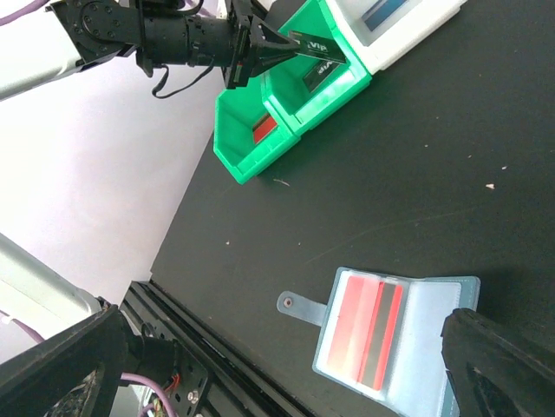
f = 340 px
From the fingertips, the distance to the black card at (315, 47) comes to 0.430 m.
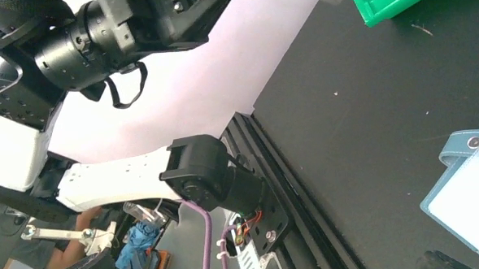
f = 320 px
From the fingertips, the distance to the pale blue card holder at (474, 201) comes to 0.201 m.
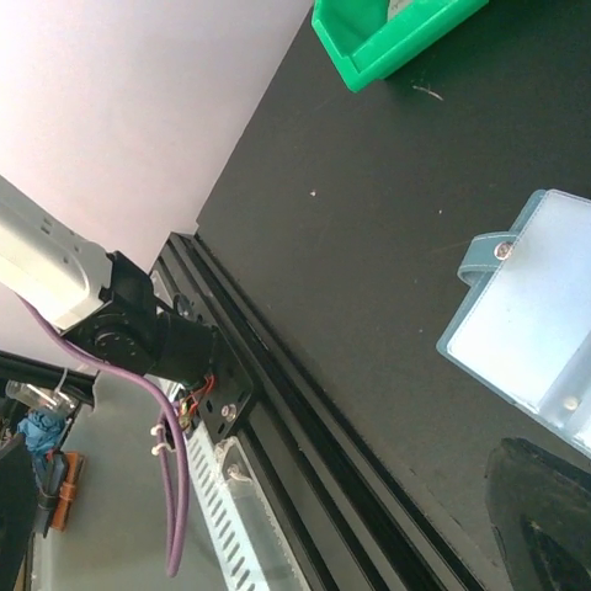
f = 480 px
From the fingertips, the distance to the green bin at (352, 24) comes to 0.430 m.
